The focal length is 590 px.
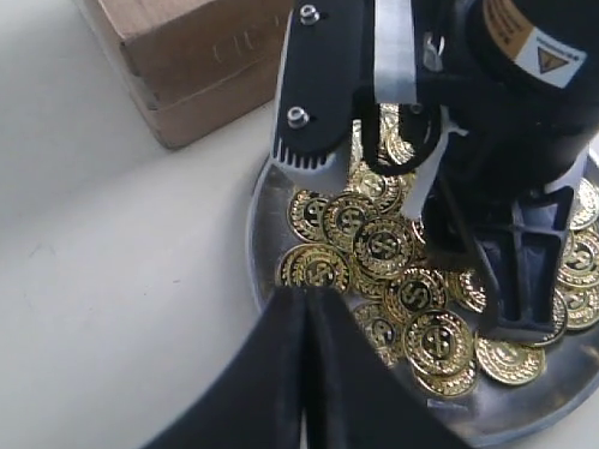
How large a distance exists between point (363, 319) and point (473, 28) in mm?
167

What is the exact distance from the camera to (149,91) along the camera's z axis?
286mm

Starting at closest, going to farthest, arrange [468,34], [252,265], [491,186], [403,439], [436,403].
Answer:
1. [403,439]
2. [468,34]
3. [491,186]
4. [436,403]
5. [252,265]

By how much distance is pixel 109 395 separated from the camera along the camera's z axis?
305 mm

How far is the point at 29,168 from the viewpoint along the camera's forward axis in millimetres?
351

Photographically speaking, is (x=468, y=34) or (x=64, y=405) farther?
(x=64, y=405)

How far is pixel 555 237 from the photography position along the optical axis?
0.21 metres

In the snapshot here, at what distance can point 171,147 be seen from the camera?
0.35 meters

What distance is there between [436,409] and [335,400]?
0.23 meters

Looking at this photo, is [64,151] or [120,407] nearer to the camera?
[120,407]

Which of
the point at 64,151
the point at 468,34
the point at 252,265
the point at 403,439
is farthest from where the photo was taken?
the point at 64,151

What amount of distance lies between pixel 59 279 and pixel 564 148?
262 millimetres

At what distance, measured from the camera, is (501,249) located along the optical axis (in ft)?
0.70

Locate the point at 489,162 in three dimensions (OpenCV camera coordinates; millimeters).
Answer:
(64, -21, 197)

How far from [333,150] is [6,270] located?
0.23 meters

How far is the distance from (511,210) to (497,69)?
6.2 centimetres

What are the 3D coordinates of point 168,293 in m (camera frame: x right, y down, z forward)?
(-0.070, 0.037, 0.322)

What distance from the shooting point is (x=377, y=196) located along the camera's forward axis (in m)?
0.33

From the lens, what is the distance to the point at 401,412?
76 millimetres

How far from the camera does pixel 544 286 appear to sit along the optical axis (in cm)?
21.0

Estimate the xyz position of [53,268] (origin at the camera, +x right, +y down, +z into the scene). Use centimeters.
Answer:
(-13.4, 2.3, 33.0)

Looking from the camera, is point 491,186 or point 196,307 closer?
point 491,186
